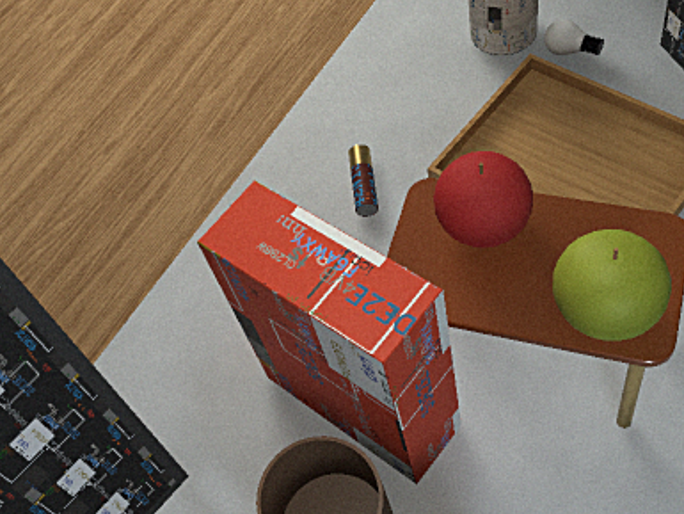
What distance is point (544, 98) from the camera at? around 0.916 meters
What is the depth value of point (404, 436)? around 0.657 meters
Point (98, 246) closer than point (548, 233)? no
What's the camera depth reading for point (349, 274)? around 0.592 meters
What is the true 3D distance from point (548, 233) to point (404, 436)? around 0.177 meters
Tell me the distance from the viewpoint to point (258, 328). around 0.694 meters
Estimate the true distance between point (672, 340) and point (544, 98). around 0.351 meters
